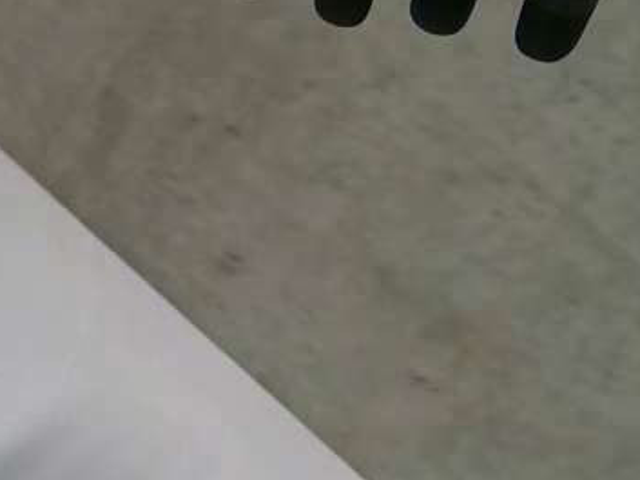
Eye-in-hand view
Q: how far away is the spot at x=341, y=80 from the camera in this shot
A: about 0.64 meters
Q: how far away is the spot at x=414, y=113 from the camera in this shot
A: about 0.64 meters
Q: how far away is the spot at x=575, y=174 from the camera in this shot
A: about 0.62 meters
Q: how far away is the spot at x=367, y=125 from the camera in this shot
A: about 0.64 meters
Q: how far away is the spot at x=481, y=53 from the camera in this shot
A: about 0.62 meters
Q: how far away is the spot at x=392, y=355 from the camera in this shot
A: about 0.67 meters
